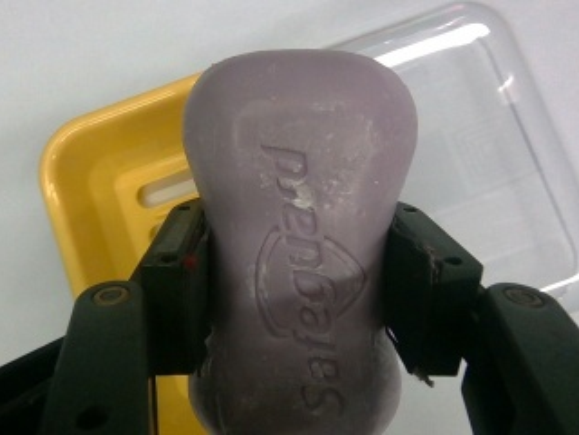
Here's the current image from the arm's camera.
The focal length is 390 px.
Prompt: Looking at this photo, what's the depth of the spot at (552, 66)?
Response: I'd estimate 17.8 cm.

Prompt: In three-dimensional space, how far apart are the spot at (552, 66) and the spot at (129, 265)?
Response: My estimate is 19.8 cm.

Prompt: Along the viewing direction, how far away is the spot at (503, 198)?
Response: Estimated at 17.2 cm.

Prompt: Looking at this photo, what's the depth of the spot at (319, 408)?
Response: Somewhere near 7.1 cm.

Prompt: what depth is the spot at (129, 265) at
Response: Somewhere near 15.2 cm.

